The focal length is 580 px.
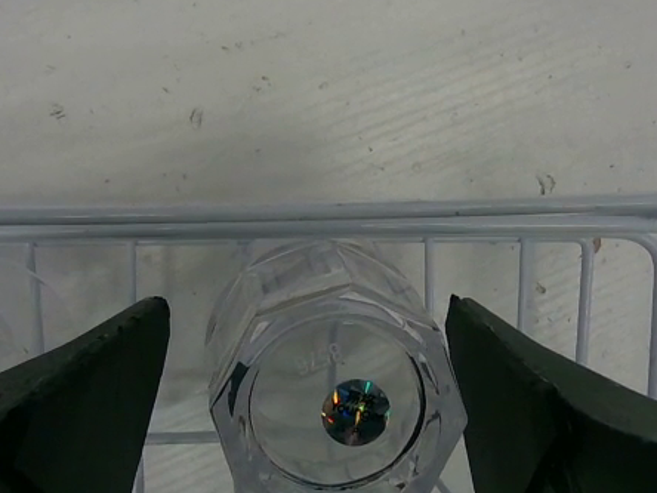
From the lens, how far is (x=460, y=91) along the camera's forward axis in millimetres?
191

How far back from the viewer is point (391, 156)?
19.3 centimetres

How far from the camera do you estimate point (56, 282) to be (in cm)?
19.3

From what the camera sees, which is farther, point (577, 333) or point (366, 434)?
point (577, 333)

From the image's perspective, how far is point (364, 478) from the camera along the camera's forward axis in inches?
4.52

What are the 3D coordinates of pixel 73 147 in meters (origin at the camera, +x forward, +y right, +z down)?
(0.187, -0.083, -0.032)

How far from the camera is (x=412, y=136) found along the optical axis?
0.192m

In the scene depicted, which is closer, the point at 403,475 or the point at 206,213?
the point at 403,475

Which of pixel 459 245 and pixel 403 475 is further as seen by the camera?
pixel 459 245

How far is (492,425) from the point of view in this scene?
0.109 m

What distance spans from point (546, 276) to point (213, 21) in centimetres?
14.1

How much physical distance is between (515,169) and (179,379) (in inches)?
5.34

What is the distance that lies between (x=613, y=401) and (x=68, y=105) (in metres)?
0.176

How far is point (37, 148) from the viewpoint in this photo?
0.187 metres

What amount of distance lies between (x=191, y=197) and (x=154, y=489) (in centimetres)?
10.4

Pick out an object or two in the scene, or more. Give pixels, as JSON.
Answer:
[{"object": "clear faceted glass", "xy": [338, 397]}]

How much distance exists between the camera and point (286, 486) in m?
0.114

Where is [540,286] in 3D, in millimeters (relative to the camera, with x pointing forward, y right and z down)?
(201, 74, 14)
